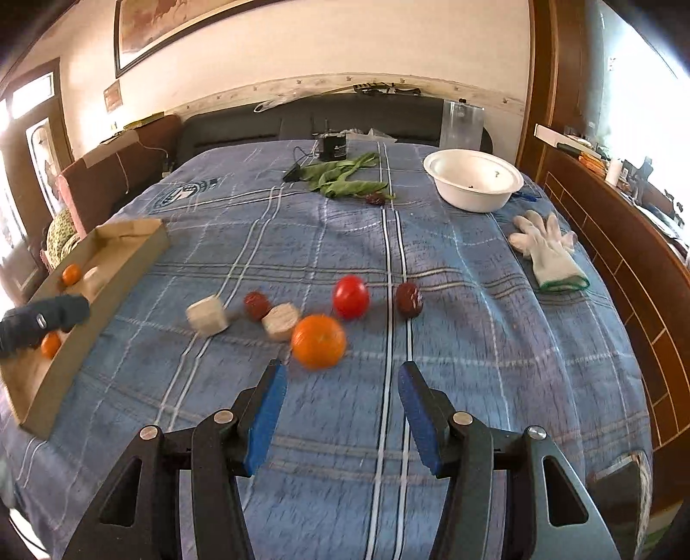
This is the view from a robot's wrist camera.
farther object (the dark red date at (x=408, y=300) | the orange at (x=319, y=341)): The dark red date.
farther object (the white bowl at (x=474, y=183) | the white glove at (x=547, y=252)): The white bowl.
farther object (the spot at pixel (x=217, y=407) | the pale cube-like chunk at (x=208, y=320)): The pale cube-like chunk at (x=208, y=320).
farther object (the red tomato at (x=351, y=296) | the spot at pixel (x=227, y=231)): The spot at pixel (x=227, y=231).
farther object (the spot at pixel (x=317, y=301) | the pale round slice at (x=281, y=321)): The spot at pixel (x=317, y=301).
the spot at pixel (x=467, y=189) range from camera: 27.9 centimeters.
